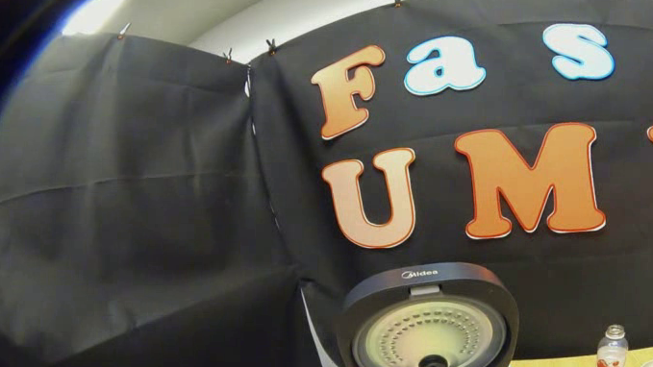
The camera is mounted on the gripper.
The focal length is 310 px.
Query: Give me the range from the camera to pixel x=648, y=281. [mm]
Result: 365 millimeters
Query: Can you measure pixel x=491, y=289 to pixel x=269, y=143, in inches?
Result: 41.3 inches
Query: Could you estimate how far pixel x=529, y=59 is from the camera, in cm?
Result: 60.5 centimeters
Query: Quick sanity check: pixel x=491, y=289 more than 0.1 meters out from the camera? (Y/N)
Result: Y
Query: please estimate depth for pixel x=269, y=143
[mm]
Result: 1187 millimeters
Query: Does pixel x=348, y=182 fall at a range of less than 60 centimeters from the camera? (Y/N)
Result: N
